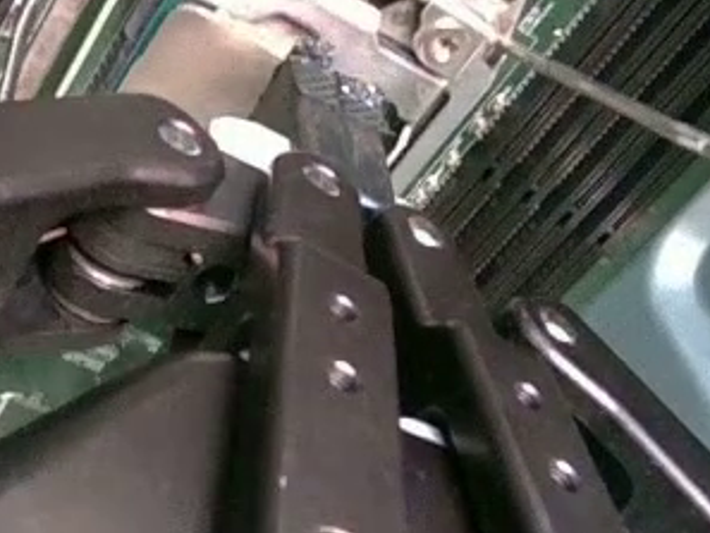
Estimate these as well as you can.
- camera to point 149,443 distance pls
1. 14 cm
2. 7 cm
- 2
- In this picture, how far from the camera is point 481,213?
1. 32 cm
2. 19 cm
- 2
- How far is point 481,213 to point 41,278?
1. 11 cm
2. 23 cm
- 1
